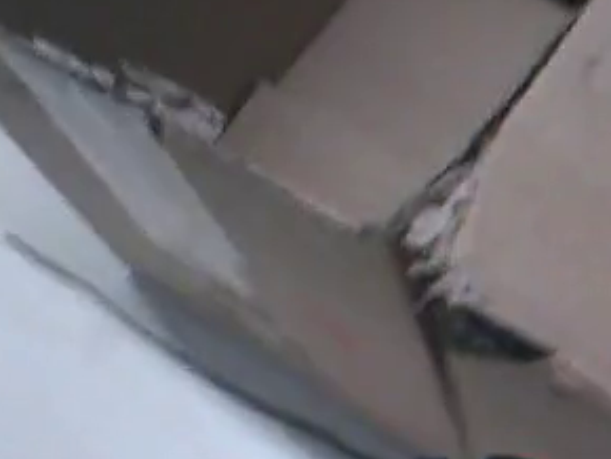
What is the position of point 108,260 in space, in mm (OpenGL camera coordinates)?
(-89, -15, -493)

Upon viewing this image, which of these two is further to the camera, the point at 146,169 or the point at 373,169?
the point at 373,169

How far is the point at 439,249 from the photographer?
0.20 meters

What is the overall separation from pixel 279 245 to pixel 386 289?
0.148 feet

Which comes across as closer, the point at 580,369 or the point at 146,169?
the point at 580,369

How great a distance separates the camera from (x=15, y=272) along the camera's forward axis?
19.75 inches

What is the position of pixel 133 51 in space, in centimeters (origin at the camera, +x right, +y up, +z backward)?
(-6.7, 7.0, -43.3)

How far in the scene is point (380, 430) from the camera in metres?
0.41

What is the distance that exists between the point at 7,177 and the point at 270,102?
0.14 meters

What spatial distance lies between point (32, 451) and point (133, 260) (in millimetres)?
90

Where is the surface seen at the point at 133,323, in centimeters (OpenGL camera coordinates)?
(-7.5, -4.2, -47.1)

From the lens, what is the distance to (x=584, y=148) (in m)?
0.21

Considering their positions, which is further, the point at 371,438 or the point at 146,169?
the point at 371,438

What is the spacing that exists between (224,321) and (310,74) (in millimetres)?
134

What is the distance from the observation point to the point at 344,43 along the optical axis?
20.18 inches

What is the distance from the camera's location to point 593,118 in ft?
0.69

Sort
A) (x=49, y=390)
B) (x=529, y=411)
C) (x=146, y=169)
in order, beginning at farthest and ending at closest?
(x=49, y=390), (x=146, y=169), (x=529, y=411)

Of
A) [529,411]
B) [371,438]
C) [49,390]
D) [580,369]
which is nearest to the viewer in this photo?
[580,369]

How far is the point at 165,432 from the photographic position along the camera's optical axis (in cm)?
43.9

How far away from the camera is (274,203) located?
25.3cm

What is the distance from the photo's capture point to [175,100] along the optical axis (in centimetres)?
26.8

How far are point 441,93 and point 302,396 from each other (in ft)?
0.51

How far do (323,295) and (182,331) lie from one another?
0.18 m
